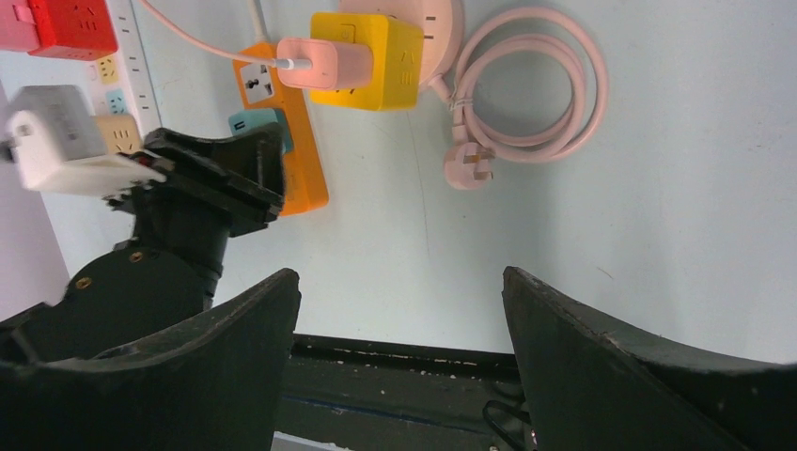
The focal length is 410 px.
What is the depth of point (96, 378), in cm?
5.1
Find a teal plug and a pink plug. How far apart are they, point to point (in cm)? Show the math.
Teal plug: pixel (247, 119), depth ≈ 34.3 cm
Pink plug: pixel (341, 70), depth ≈ 23.0 cm
Gap across the image ≈ 9.7 cm
Depth gap = 34.3 - 23.0 = 11.3 cm
Total distance = √(gap across the image² + depth gap²) = √(9.7² + 11.3²) = 14.9 cm
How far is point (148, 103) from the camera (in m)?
0.471
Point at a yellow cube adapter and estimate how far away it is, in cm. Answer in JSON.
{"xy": [391, 37], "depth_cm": 25.4}
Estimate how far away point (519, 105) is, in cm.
31.0
